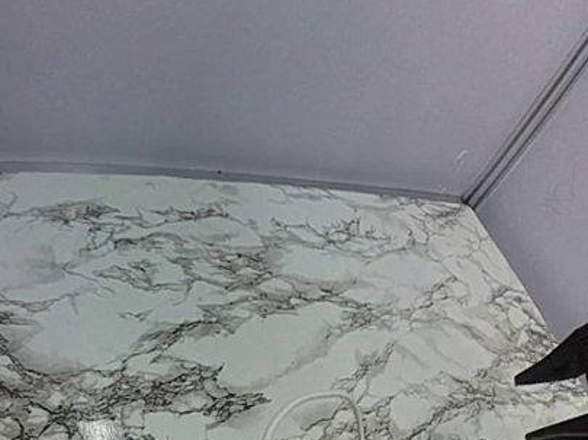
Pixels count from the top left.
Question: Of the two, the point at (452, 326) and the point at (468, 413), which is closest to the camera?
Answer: Looks like the point at (468, 413).

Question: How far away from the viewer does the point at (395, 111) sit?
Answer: 72.4 cm.

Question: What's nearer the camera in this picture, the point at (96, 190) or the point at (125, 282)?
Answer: Going with the point at (125, 282).

